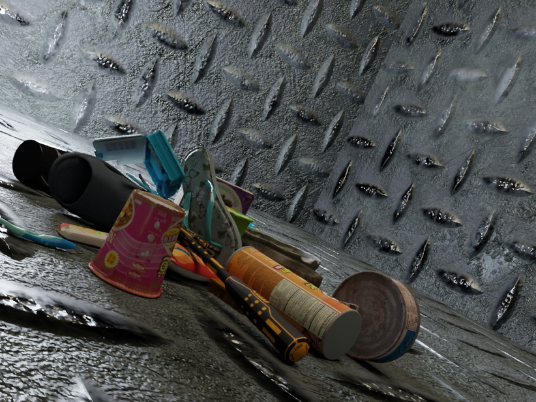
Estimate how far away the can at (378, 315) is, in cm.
88.5
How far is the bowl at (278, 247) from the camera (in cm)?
122.6
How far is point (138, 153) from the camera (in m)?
1.042
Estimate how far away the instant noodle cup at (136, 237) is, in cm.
72.9
